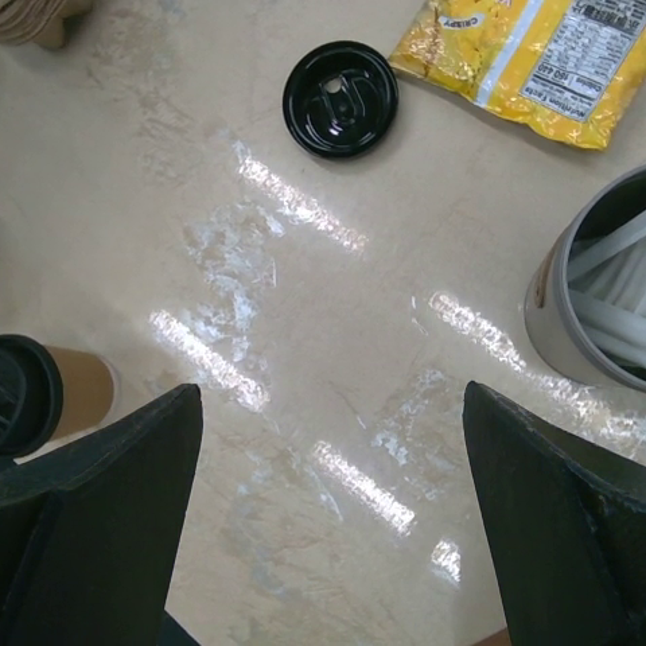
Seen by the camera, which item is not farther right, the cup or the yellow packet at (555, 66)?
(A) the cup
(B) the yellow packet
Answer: (A) the cup
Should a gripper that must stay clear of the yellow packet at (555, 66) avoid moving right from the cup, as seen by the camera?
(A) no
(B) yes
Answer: (B) yes
